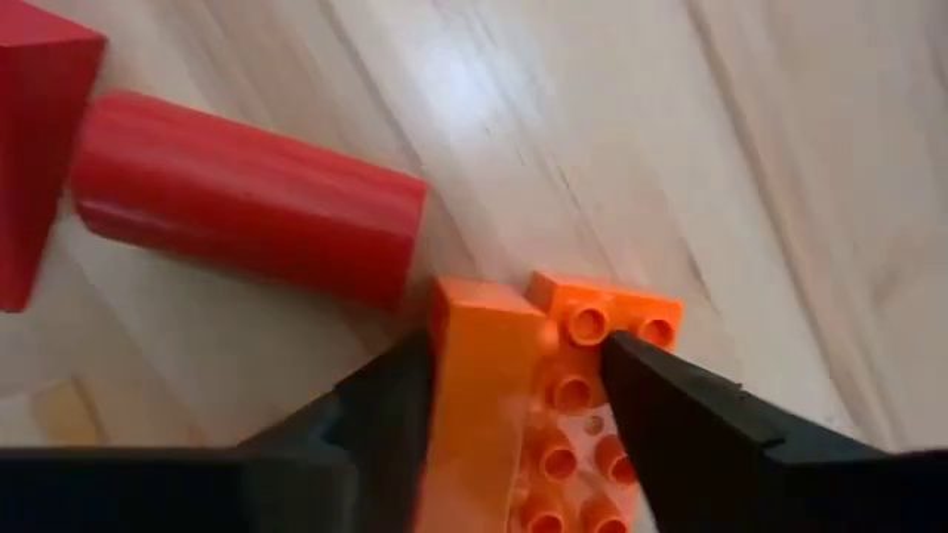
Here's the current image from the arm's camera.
estimated width of the smooth red rounded-end block @ [199, 187]: 2.4 cm
length (the smooth red rounded-end block @ [199, 187]): 5.4 cm
